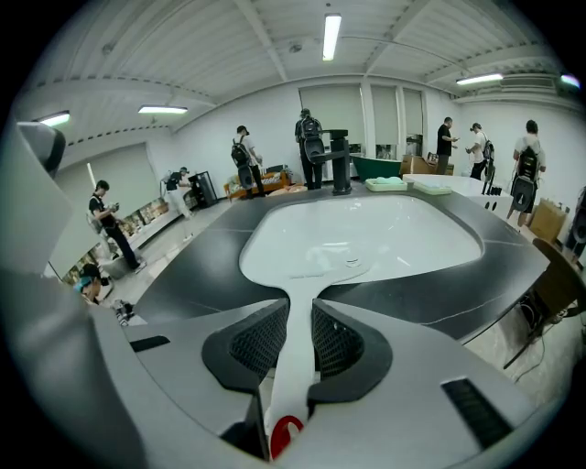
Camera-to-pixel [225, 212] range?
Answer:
43.2 centimeters
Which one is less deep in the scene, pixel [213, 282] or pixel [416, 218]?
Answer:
Pixel [213, 282]
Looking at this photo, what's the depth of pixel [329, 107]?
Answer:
264.5 centimeters
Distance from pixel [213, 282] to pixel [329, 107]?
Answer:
409.4 centimeters
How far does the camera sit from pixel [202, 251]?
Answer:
24.8 centimeters
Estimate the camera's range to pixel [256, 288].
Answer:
16.0 centimeters
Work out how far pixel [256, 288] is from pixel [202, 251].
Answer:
17.2 centimeters
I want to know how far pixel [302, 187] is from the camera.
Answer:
141.9 centimeters
